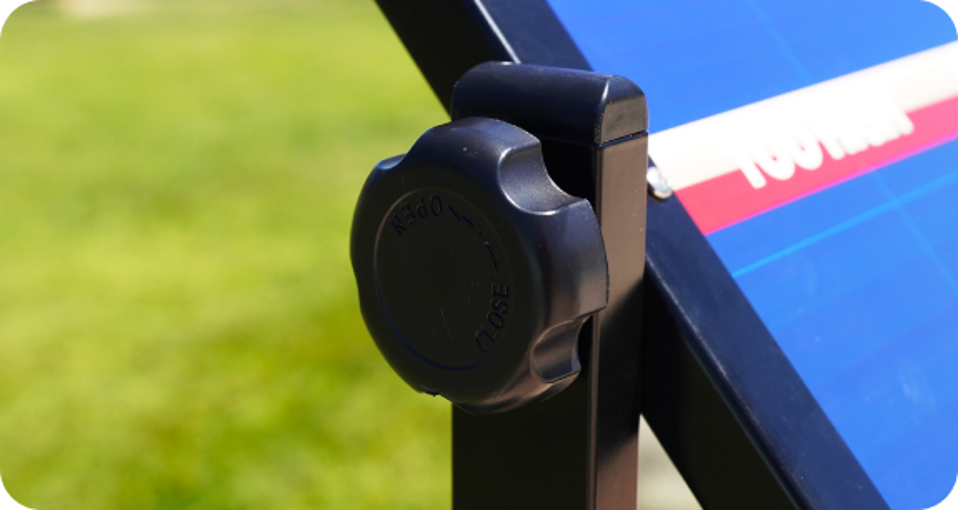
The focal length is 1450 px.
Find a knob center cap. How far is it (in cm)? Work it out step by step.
Location: (444, 279)
Endpoints: (417, 190), (470, 367)
Size in the image = √((470 − 417)² + (367 − 190)²) = 185 px
True size ≈ 3.6 cm
Distance from the camera = focal length × true size / size in the image = 1450 × 3.6 / 185 = 28.2 cm
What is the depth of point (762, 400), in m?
0.284
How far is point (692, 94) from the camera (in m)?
0.315
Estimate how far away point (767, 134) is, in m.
0.323
